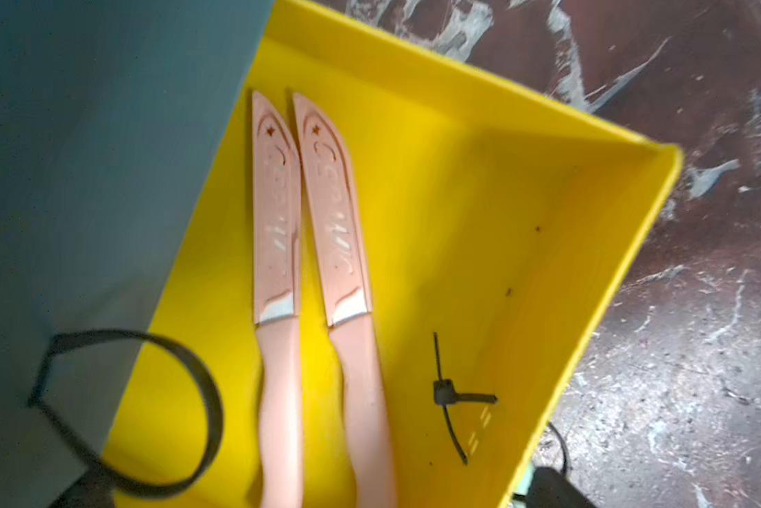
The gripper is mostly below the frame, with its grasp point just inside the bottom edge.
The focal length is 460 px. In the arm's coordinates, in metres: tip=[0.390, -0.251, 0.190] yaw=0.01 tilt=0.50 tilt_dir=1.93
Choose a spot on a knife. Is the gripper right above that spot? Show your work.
Knife: pixel (325, 155)
Spot straight below the gripper: (359, 360)
Error right in the image ≈ -0.013 m
Error up in the image ≈ 0.076 m
Image right, in the arm's axes = (cos(yaw), sin(yaw)) = (cos(0.01), sin(0.01)) = (1.000, 0.010)
Image up, in the arm's axes = (-sin(yaw), cos(yaw)) = (-0.010, 1.000)
Move = error right * image right + error up * image up = -0.013 * (1.000, 0.010) + 0.076 * (-0.010, 1.000) = (-0.014, 0.076) m
Goal = tip + move = (0.390, -0.251) + (-0.014, 0.076) = (0.376, -0.175) m
Distance to move = sqrt((-0.014)^2 + 0.076^2) = 0.077 m
Lined up (within 0.02 m)? 0.077 >= 0.02, so no
